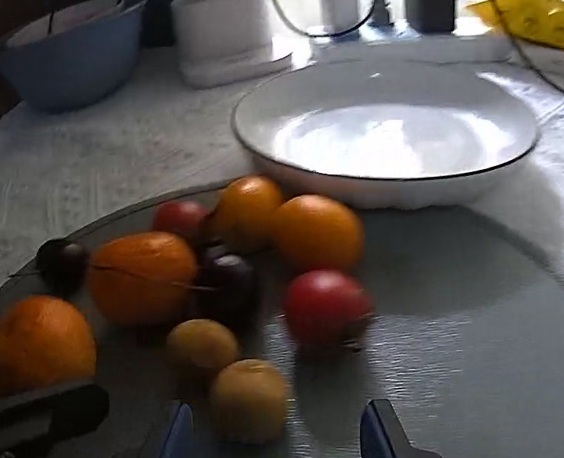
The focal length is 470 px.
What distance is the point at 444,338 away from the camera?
0.16m

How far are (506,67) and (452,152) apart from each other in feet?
0.62

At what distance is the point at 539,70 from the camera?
35.9 centimetres

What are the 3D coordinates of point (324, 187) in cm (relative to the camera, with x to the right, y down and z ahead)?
(1.9, -1.8, 20.4)

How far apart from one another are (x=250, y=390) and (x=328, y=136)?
185 mm

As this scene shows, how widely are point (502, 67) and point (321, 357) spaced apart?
13.51 inches

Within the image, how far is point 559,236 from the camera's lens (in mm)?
201

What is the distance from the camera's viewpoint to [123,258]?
16.7 centimetres

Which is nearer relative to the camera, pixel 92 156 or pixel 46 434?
pixel 46 434

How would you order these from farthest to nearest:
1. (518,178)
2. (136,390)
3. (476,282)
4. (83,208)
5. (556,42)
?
(556,42) > (83,208) > (518,178) > (476,282) > (136,390)

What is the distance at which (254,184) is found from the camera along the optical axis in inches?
8.11

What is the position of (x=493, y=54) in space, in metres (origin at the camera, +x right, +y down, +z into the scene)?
(0.197, -0.169, 0.386)

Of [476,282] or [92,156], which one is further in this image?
[92,156]

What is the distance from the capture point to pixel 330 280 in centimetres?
15.8

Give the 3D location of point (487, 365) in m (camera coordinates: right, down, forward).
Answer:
(0.075, 0.047, 0.151)

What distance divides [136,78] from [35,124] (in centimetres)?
11.1

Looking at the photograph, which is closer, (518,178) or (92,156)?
(518,178)

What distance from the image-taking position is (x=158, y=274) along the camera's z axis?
0.541ft

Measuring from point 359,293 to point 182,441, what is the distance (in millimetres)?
80

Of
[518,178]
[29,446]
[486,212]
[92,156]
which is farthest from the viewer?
[92,156]

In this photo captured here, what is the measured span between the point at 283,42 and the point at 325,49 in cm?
8.1

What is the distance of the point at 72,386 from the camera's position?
116 mm

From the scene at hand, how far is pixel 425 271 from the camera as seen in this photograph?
0.629 ft
